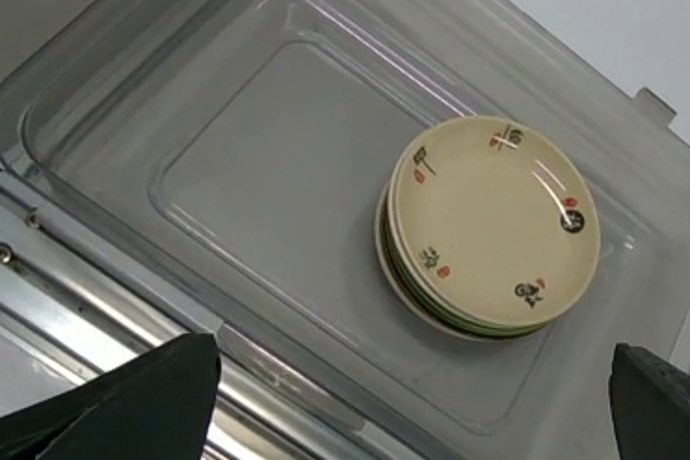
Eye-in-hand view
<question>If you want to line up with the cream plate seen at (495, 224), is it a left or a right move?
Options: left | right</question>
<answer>right</answer>
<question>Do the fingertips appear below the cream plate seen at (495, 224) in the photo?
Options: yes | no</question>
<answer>yes</answer>
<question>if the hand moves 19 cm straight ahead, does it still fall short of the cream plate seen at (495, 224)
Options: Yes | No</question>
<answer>Yes</answer>
